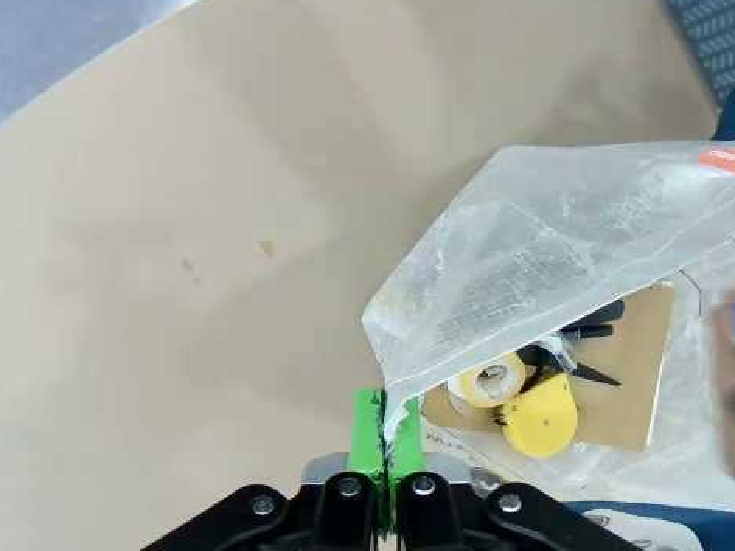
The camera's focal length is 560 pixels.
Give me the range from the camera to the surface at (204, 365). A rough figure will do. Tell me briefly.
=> Depth: 15 in.
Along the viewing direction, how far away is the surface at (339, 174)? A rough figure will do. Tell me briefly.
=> Around 16 in.
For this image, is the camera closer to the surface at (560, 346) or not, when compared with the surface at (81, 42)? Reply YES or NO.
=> YES.
